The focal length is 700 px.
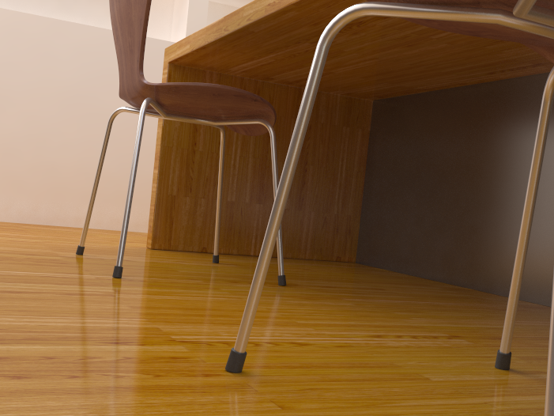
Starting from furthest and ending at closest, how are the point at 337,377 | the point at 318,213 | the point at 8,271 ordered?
the point at 318,213
the point at 8,271
the point at 337,377

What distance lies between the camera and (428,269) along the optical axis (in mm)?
2054

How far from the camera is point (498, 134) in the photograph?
185 centimetres

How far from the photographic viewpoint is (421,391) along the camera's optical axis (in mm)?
710

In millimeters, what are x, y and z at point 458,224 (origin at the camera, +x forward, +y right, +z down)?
(1956, 505, 46)

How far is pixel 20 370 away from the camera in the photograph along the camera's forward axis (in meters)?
0.63

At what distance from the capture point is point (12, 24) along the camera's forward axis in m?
2.64

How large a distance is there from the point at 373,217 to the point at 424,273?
0.33 meters

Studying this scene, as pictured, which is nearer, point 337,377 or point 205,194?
point 337,377

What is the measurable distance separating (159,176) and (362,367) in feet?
4.62

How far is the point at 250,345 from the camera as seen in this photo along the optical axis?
2.79ft

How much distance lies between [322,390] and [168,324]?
32 cm

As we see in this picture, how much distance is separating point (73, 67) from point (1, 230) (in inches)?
31.8

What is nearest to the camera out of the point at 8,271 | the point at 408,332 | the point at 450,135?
the point at 408,332

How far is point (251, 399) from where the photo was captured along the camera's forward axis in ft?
2.01

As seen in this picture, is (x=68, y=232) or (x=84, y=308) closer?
(x=84, y=308)

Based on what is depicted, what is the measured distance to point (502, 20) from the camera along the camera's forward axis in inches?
23.0

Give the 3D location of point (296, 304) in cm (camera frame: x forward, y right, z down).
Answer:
(124, 4, 17)

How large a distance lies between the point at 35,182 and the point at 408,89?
4.81 feet

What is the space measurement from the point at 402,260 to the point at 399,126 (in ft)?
1.41

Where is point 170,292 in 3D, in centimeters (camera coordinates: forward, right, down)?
(123, -19, 15)

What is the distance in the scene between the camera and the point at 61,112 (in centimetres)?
273

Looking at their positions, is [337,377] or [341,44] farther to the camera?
[341,44]
